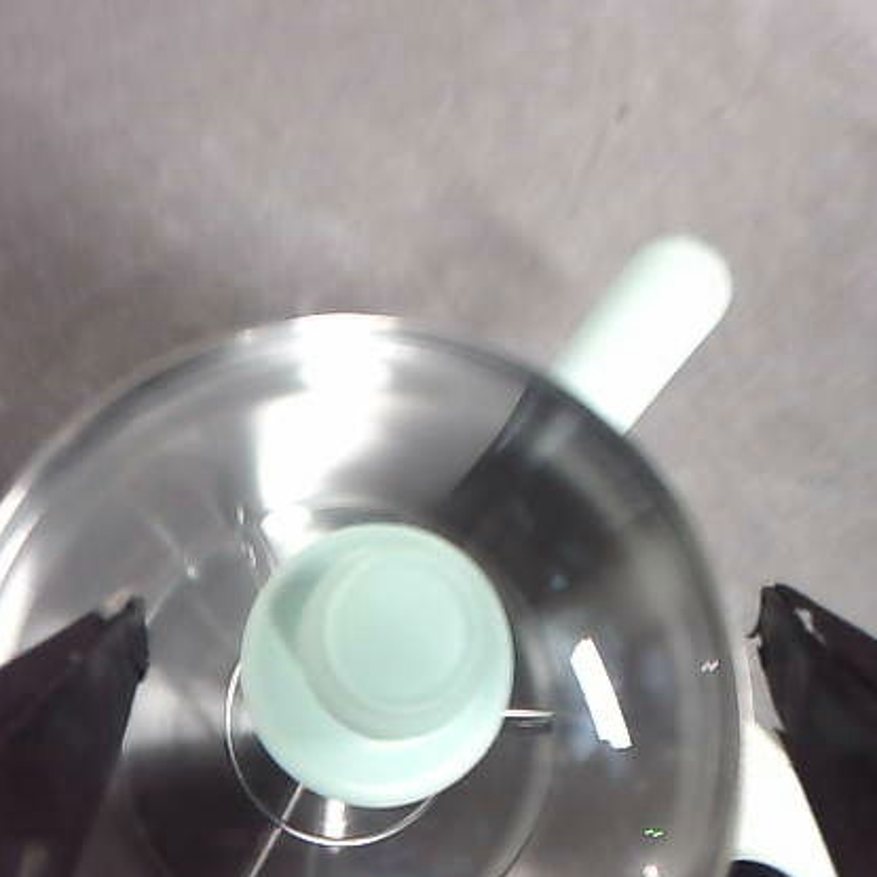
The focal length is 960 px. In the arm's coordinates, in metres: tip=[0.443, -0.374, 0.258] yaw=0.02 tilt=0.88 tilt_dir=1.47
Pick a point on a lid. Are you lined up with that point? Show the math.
Lid: at (229, 468)
Where the gripper would land if lowered straight down: (428, 683)
Error right in the picture ≈ -0.040 m
Error up in the picture ≈ 0.056 m
Picture right, in the arm's axes = (cos(yaw), sin(yaw)) = (cos(0.02), sin(0.02)) = (1.000, 0.020)
Picture up, in the arm's axes = (-sin(yaw), cos(yaw)) = (-0.020, 1.000)
Move = error right × picture right + error up × picture up = -0.040 × (1.000, 0.020) + 0.056 × (-0.020, 1.000) = (-0.041, 0.055) m
Target = tip + move = (0.443, -0.374) + (-0.041, 0.055) = (0.402, -0.319) m
Length of the move = √((-0.041)² + 0.055²) = 0.069 m
Lined up (within 0.02 m)? 0.069 ≥ 0.02, so no
